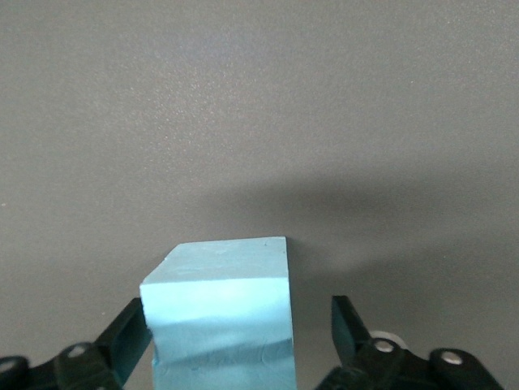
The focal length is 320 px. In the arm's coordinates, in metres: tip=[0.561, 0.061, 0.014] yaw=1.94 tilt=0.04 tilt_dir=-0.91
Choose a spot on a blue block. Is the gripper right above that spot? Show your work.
Blue block: pixel (224, 313)
Where the gripper would land: (242, 317)
Error right in the picture ≈ -0.002 m
Error up in the picture ≈ 0.022 m
Picture right, in the arm's axes = (cos(yaw), sin(yaw)) = (cos(1.94), sin(1.94)) = (-0.361, 0.933)
Picture up, in the arm's axes = (-sin(yaw), cos(yaw)) = (-0.933, -0.361)
Move = error right × picture right + error up × picture up = -0.002 × (-0.361, 0.933) + 0.022 × (-0.933, -0.361) = (-0.020, -0.010) m
Target = tip + move = (0.561, 0.061) + (-0.020, -0.010) = (0.541, 0.051) m
Distance to move = √((-0.020)² + (-0.010)²) = 0.022 m
Lined up (within 0.02 m)? 0.022 ≥ 0.02, so no
